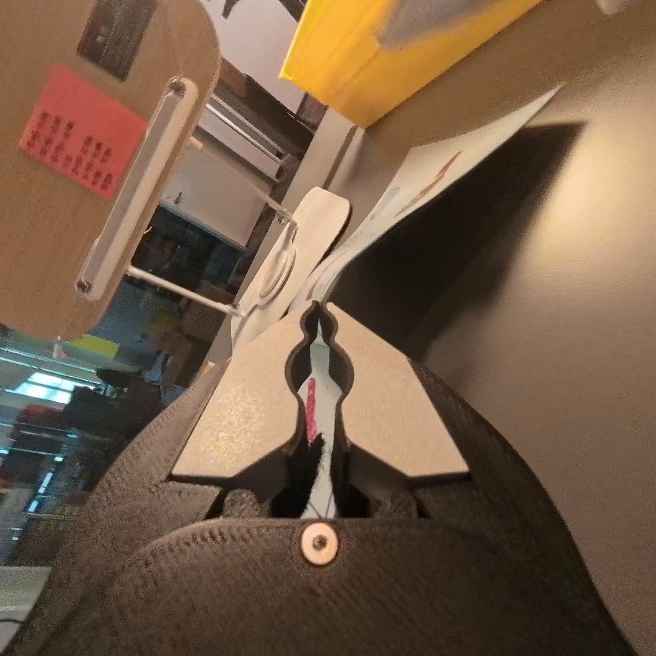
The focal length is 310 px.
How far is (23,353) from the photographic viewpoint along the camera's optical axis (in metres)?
4.610

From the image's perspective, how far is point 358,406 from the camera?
0.263ft

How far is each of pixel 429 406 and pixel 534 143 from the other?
0.520 ft

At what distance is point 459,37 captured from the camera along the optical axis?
23.0 centimetres

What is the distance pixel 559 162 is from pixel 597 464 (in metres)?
0.130

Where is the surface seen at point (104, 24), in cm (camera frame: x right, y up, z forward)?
(-18.5, 24.9, 25.6)

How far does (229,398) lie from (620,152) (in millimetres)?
172

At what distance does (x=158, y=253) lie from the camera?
13.109ft

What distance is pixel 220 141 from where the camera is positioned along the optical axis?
356.4 cm

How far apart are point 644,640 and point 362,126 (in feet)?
1.330

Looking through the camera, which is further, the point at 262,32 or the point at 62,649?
the point at 262,32

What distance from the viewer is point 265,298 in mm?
362

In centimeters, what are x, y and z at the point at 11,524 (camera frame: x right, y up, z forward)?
(-276.1, -172.1, 257.7)

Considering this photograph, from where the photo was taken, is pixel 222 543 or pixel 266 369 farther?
pixel 266 369

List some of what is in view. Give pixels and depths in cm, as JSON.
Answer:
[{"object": "red sticky note", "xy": [81, 132], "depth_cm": 26.8}, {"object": "dark grey tabletop", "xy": [591, 325], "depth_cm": 10.8}, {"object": "yellow plastic bin", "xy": [354, 49], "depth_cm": 25.8}]

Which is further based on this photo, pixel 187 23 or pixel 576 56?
pixel 187 23

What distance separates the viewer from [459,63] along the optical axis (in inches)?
9.84

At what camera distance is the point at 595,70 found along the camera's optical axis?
0.488ft
